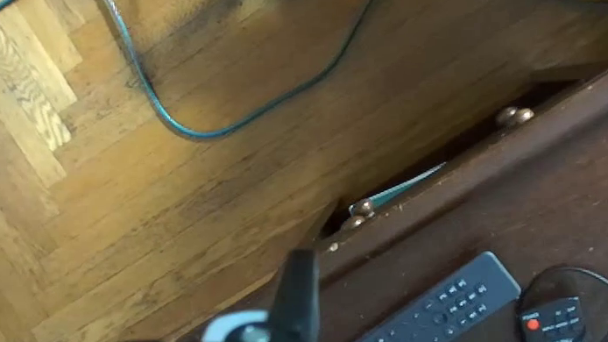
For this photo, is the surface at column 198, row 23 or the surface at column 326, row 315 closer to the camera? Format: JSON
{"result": "surface at column 326, row 315"}
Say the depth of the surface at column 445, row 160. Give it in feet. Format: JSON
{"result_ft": 4.0}
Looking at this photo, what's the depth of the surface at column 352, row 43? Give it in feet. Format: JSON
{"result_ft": 4.0}
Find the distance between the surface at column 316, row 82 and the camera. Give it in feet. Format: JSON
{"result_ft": 4.1}
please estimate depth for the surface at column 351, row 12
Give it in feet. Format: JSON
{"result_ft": 4.0}
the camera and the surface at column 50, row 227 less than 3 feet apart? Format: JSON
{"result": false}
